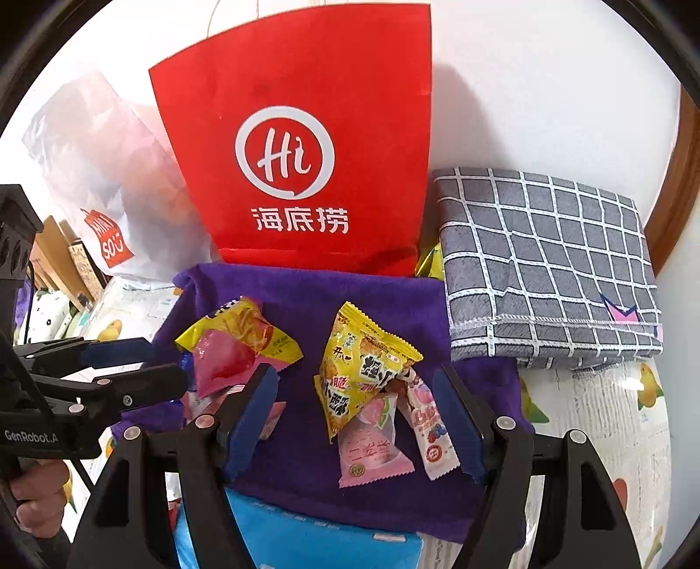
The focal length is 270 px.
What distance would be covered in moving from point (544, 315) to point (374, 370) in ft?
0.516

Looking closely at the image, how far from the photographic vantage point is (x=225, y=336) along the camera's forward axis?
0.190 metres

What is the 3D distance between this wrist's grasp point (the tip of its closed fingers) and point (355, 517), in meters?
0.107

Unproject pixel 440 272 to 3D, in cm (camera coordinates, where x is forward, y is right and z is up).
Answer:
(26.1, 8.5, 2.5)

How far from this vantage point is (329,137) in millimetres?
169

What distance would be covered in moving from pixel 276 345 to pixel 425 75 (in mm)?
242

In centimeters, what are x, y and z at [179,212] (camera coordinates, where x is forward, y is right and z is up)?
(25.4, -20.5, 9.9)

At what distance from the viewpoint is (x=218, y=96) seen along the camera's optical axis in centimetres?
14.1

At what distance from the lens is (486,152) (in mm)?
270

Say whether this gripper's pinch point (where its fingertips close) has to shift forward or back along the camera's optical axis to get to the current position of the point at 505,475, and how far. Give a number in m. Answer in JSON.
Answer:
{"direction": "back", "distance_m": 0.080}

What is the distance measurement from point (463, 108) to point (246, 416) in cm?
34.1

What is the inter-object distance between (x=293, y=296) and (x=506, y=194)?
0.885 feet

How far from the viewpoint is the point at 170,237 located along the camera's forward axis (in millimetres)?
257

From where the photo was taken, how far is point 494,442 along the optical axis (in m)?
0.065

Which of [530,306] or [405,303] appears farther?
[405,303]

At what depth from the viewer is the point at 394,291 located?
0.834 feet

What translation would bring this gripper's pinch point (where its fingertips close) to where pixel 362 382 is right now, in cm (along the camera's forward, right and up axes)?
(4.3, 0.3, -1.9)

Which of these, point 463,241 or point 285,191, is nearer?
point 285,191

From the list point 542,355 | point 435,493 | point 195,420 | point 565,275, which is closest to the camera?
point 195,420

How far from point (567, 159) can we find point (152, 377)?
18.23 inches

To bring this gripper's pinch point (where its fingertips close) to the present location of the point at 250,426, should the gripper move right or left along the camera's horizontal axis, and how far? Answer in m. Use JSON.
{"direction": "left", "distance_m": 0.037}

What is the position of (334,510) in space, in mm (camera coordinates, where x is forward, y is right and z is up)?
(140, -14, -143)

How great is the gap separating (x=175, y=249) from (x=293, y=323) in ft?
0.581

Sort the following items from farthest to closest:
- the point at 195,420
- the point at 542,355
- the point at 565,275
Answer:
the point at 565,275 → the point at 542,355 → the point at 195,420

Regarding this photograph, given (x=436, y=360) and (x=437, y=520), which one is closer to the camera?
(x=437, y=520)

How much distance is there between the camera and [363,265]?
26.8 cm

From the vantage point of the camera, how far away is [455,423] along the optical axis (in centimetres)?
8.5
